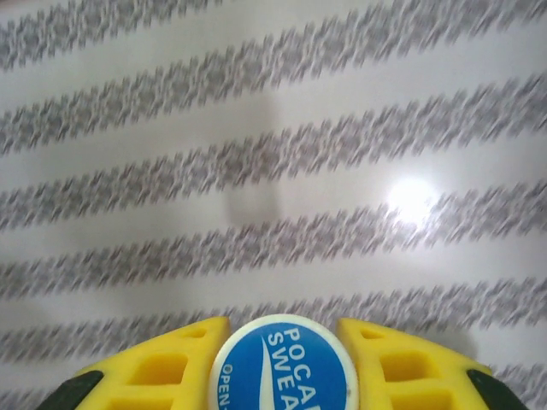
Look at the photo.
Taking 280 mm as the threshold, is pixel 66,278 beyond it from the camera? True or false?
true
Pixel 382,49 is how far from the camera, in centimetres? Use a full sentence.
Pixel 382,49 has a depth from the camera of 45.3 cm.
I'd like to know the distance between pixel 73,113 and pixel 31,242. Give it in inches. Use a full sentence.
The distance separating pixel 73,113 and pixel 31,242 is roughly 10.2 in.
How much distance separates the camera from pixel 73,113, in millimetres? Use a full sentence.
Seen from the camera, pixel 73,113 lies at a depth of 562 mm.
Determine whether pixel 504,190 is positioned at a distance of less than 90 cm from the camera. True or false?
true
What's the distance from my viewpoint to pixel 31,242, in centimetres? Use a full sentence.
From the lens, pixel 31,242 is about 62.3 cm away.
